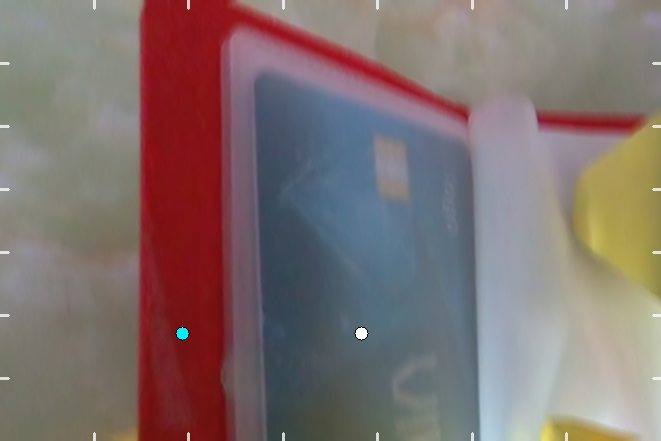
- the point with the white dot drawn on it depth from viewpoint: 8.2cm
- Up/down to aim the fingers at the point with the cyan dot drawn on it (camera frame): Up
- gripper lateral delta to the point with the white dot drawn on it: Left by 0.3cm
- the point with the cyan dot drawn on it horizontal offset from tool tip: Left by 2.4cm
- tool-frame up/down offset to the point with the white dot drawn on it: Up by 2.1cm
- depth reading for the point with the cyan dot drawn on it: 6.3cm
